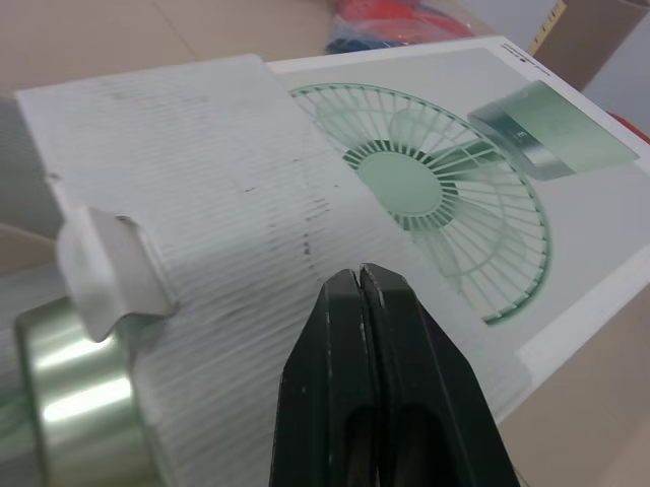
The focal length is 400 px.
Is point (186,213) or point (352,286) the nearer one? Going with point (352,286).
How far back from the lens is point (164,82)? The depth is 13.7 cm.
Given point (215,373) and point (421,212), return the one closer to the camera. point (215,373)
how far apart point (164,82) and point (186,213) That's roughly 5.9 cm.
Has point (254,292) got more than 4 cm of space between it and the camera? Yep.
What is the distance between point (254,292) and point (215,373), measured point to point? Around 2.1 cm.
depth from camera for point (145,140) Estimated at 12.1 cm.
